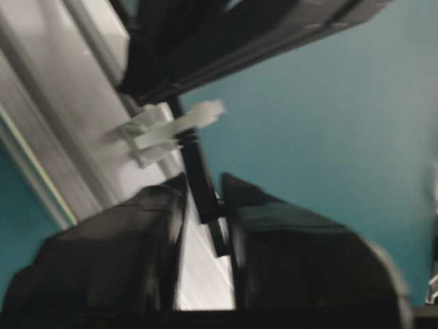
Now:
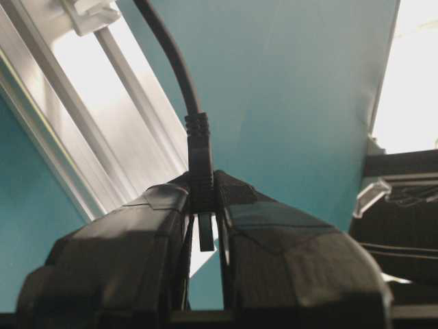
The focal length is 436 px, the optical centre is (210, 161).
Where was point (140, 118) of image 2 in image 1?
[204, 243]
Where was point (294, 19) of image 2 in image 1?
[358, 99]
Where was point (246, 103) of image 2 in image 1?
[311, 198]
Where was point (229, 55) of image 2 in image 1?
[292, 148]
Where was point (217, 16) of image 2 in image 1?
[279, 109]
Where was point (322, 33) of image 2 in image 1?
[388, 110]
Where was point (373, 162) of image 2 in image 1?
out of view
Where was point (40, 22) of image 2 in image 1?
[101, 157]
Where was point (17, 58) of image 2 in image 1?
[77, 200]
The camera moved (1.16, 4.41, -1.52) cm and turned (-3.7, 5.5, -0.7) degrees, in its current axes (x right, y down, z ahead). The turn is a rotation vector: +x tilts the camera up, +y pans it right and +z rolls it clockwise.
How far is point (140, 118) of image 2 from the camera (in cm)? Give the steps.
In image 1: (204, 243)
Lens distortion: small
With the camera's turn undone = (204, 243) rotated by (3.7, -5.5, 0.7) degrees = (161, 214)
Parallax in y = 214 − 118 = 96 px
Pixels from centre = 214 − 161 = 53 px
Depth = (focal length × move down − pixels from centre × move ahead) / parallax = (436 × 4.41 − 53 × (-1.52)) / 96 = (1922.76 − (-80.56)) / 96 = 2003.32 / 96 = 20.9 cm
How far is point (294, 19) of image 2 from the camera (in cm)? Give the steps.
In image 1: (358, 99)
Lens distortion: small
With the camera's turn undone = (358, 99) rotated by (3.7, -5.5, 0.7) degrees = (315, 74)
Parallax in y = 74 − 19 = 55 px
Pixels from centre = 74 − 161 = -87 px
Depth = (focal length × move down − pixels from centre × move ahead) / parallax = (436 × 4.41 − (-87) × (-1.52)) / 55 = (1922.76 − 132.24) / 55 = 1790.52 / 55 = 32.6 cm
